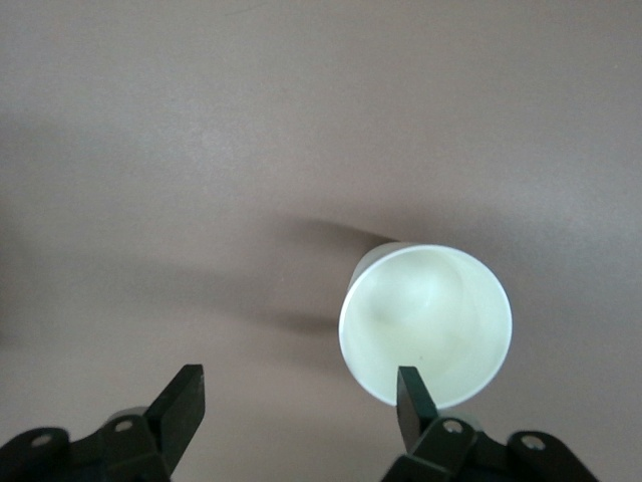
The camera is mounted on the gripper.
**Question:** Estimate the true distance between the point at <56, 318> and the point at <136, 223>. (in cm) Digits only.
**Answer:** 8.7

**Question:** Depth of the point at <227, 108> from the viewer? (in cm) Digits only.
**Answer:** 23.8

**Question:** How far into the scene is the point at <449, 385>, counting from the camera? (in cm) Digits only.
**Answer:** 19.2

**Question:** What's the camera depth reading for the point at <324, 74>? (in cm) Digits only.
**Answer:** 23.5

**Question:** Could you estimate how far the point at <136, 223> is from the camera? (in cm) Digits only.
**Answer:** 24.9

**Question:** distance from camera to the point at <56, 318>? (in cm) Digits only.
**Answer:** 25.9

